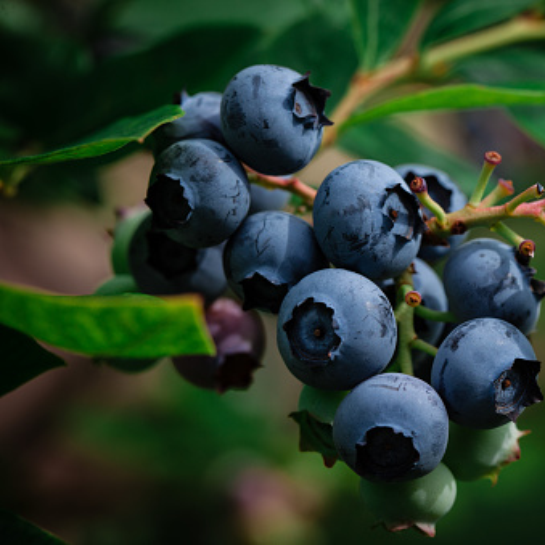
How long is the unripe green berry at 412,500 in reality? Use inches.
0.4 inches or so.

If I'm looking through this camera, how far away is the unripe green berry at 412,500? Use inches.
Close to 5.9 inches.

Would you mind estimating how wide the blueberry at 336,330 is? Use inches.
Just about 0.6 inches.

